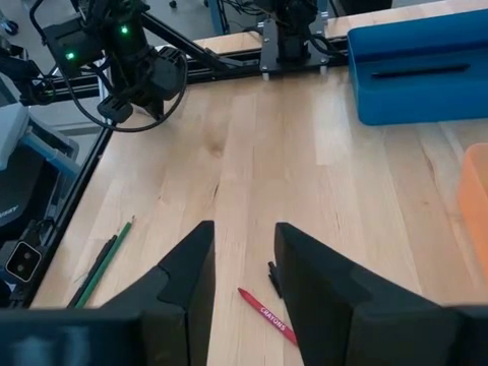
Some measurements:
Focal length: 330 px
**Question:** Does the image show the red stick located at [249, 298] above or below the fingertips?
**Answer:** below

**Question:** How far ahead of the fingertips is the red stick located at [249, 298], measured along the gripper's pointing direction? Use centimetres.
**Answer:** 20.4

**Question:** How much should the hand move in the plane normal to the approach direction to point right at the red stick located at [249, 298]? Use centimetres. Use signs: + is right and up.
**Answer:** 2.4, -19.8

